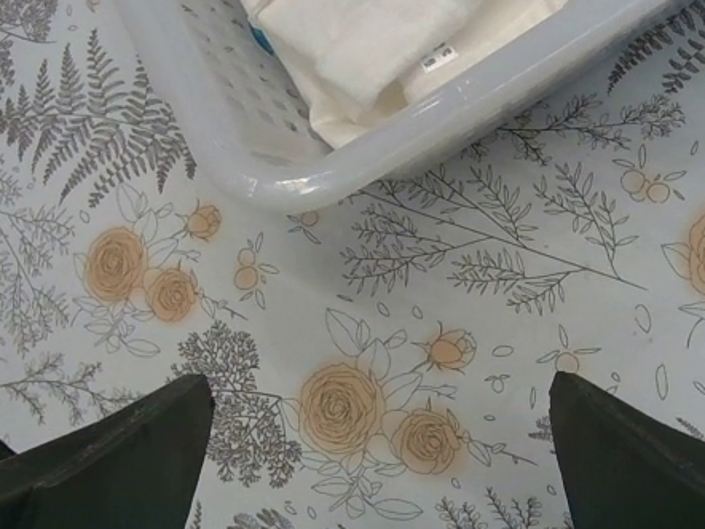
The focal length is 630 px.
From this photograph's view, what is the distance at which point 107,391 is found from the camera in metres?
0.320

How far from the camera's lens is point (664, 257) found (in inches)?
9.22

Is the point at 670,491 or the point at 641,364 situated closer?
the point at 670,491

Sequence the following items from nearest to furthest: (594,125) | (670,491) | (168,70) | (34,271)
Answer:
(670,491) → (168,70) → (594,125) → (34,271)

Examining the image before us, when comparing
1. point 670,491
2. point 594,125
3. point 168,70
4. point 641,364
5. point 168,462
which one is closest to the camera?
point 670,491

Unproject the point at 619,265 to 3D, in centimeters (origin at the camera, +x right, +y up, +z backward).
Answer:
(10.4, 0.0, -24.0)

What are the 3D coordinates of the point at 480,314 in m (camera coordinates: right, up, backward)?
(0.053, -0.021, -0.256)

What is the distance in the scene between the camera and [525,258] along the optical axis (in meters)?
0.254

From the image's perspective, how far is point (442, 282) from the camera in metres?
0.265

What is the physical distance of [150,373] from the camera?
312mm

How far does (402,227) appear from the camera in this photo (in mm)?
277

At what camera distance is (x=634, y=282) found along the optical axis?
23.7 cm

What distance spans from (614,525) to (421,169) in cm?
18.1

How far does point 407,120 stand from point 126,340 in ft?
0.699

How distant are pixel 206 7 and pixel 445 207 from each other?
121mm

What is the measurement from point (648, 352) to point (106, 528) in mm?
202

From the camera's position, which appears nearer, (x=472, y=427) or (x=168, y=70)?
(x=168, y=70)

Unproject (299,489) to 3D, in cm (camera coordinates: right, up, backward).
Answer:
(-2.3, -9.9, -27.1)

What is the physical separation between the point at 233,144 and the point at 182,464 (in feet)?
0.331

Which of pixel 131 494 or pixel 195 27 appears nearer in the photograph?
pixel 131 494

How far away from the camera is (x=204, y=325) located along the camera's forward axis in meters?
0.305

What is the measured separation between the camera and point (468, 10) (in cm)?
21.0

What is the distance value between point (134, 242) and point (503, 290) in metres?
0.192
